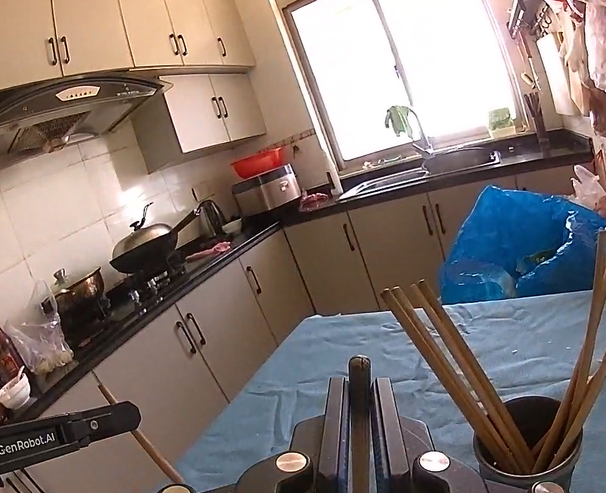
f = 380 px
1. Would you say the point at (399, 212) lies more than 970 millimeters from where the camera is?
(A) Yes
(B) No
A
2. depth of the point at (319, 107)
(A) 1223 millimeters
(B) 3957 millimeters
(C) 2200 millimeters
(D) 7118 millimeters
C
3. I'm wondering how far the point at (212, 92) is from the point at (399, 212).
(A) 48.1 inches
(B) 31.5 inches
A
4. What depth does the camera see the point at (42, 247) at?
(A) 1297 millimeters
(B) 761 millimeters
A
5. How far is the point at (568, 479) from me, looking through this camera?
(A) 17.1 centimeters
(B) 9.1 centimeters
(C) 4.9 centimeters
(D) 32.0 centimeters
A
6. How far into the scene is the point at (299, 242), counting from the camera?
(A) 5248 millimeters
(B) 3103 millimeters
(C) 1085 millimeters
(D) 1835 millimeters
D
